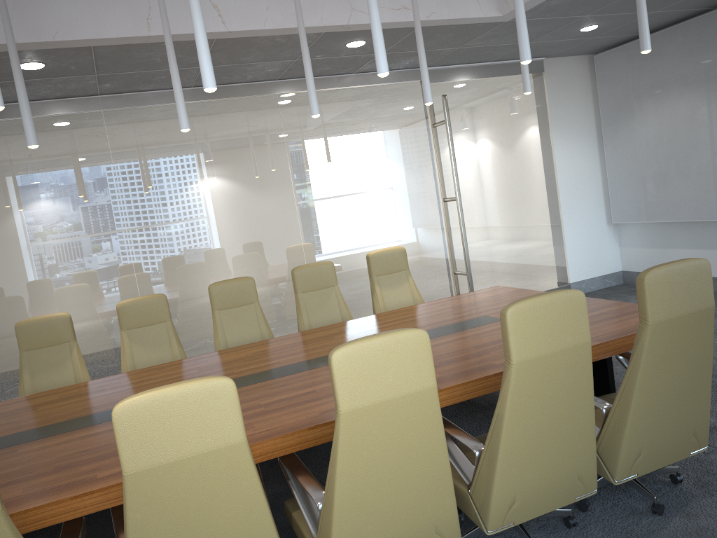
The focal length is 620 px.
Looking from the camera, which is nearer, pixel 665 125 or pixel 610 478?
pixel 610 478

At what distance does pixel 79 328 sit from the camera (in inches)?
271

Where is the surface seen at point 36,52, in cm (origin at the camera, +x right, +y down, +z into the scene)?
(-257, -173, 497)

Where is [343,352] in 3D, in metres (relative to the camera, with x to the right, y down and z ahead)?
(-0.06, 0.32, 2.42)

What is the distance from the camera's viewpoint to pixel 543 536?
132 inches

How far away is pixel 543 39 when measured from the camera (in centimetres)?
762

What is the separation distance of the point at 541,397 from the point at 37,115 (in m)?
6.10

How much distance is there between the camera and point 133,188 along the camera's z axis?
701 centimetres

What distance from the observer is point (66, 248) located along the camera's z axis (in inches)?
268

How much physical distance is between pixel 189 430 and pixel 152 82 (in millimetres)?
5317

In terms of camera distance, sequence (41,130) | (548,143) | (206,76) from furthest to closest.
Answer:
1. (548,143)
2. (41,130)
3. (206,76)

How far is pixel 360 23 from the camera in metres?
5.60

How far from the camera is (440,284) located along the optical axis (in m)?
8.48

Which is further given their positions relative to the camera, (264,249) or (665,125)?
(665,125)

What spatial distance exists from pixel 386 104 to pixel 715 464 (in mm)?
5706

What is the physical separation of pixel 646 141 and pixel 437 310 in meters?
4.99

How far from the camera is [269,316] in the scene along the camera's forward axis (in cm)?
764

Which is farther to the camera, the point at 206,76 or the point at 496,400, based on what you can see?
the point at 496,400

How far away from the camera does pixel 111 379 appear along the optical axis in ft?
15.5

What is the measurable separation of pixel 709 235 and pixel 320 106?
17.4 ft

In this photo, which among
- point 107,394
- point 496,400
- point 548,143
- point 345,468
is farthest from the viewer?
point 548,143

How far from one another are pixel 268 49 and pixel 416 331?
4366mm

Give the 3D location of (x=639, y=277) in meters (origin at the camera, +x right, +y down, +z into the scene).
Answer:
(1.35, 0.04, 2.99)
